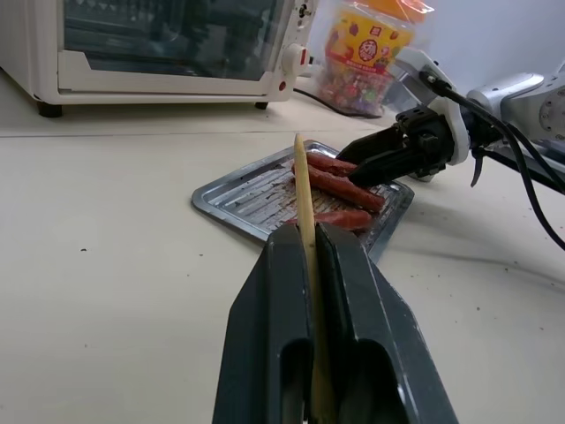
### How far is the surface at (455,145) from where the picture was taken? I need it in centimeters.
About 31.9 centimeters from the camera.

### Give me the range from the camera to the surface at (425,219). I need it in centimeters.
I'd estimate 37.0 centimeters.

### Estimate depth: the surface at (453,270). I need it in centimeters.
Maybe 30.1 centimeters.

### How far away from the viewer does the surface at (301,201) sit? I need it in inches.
I'd estimate 4.1 inches.

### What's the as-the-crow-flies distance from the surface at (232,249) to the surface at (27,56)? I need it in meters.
Straight line: 0.227 meters.

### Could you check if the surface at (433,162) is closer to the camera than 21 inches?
Yes.

